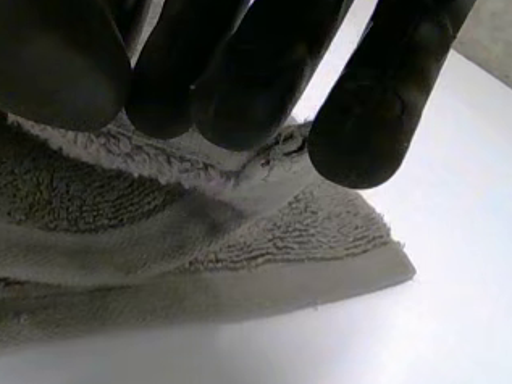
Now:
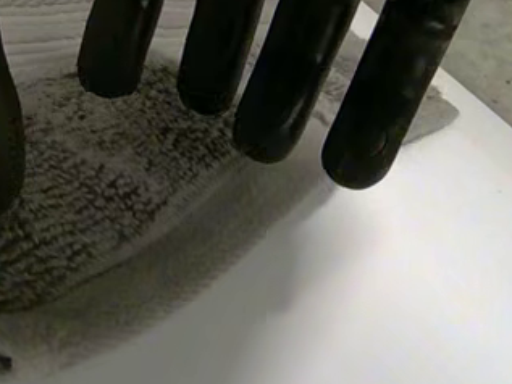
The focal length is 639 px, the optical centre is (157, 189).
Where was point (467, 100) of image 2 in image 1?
[482, 79]
